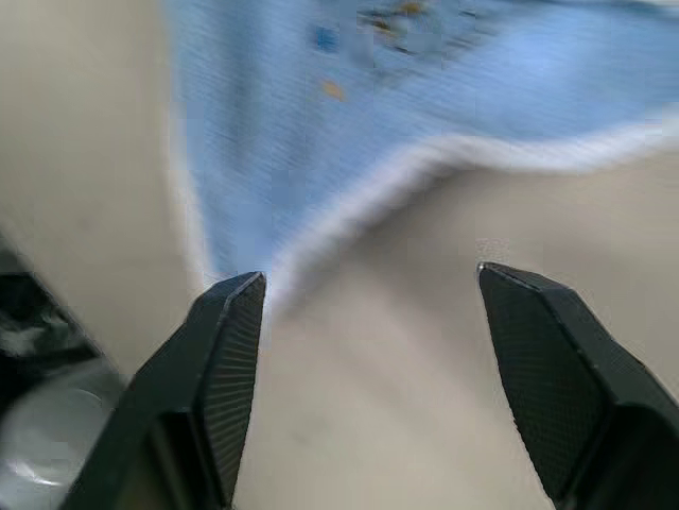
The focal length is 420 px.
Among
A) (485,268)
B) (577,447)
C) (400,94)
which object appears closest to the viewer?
(577,447)

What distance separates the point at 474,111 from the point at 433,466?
0.11 meters

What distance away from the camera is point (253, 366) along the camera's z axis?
8.3 centimetres

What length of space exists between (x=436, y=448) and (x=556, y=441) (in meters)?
0.06

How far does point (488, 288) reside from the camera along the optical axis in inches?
3.82

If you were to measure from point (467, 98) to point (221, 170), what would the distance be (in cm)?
8.7

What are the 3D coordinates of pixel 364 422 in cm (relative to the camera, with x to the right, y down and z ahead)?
(1.0, 5.3, 13.3)

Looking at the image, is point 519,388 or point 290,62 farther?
point 290,62

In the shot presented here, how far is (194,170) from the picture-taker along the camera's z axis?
152 mm

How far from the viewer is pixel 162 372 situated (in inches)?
2.47

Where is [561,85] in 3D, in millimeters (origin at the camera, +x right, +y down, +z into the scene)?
(71, -53, 129)

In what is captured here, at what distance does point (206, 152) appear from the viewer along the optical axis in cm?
15.1

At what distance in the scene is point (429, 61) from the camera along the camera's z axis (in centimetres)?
13.6

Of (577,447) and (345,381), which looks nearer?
(577,447)

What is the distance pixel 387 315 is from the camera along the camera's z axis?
0.14 meters

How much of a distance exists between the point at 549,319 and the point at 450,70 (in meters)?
0.10

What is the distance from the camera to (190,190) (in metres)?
0.15

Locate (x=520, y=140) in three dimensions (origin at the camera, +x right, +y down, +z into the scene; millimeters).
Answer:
(58, -35, 129)

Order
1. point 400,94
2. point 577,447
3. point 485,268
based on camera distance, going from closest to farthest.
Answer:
point 577,447 < point 485,268 < point 400,94

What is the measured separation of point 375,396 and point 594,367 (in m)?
0.08

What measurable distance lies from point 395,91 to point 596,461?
0.12 m

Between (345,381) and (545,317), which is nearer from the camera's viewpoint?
(545,317)

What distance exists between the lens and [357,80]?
0.14m
